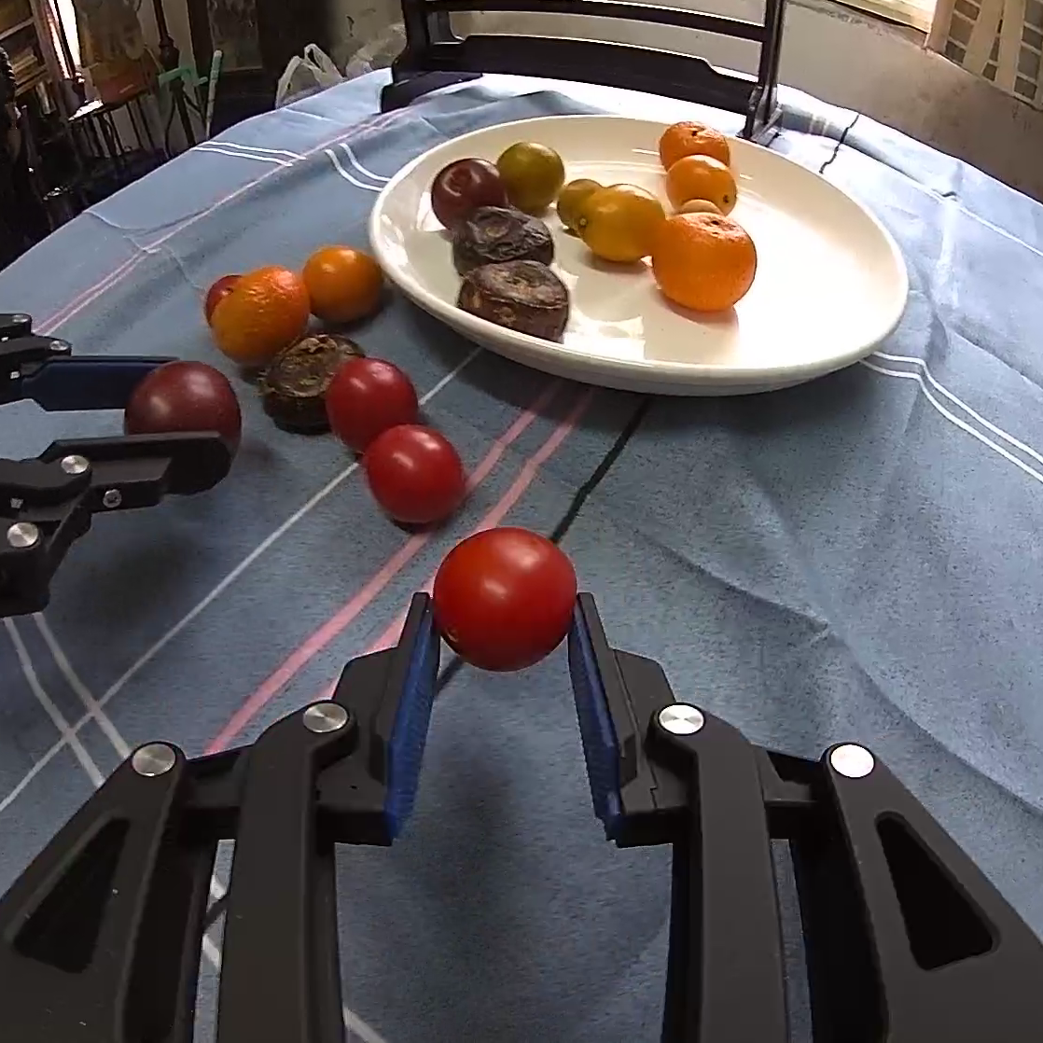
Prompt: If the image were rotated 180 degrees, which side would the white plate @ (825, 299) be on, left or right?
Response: left

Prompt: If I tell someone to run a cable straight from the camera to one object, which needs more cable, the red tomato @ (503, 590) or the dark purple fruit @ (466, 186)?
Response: the dark purple fruit

